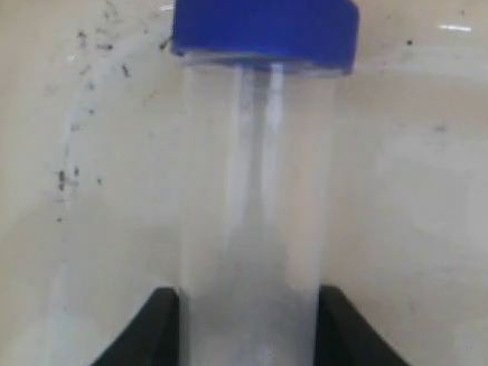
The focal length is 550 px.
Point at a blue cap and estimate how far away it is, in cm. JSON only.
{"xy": [263, 19], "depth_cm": 8.1}
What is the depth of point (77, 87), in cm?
12.3
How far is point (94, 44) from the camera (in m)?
0.120
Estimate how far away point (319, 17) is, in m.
0.084
